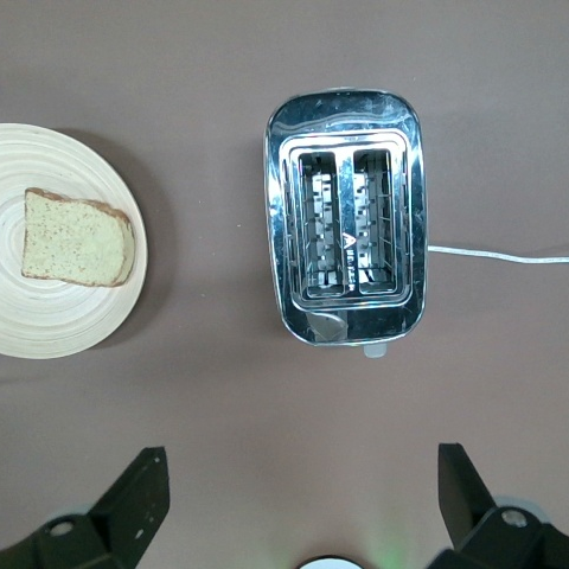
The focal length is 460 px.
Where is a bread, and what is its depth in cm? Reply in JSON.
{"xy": [78, 240], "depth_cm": 58.8}
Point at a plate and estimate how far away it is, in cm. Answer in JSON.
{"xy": [13, 314], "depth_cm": 62.1}
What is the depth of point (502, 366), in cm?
66.6
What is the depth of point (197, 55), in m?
0.58
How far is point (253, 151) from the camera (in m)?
0.60
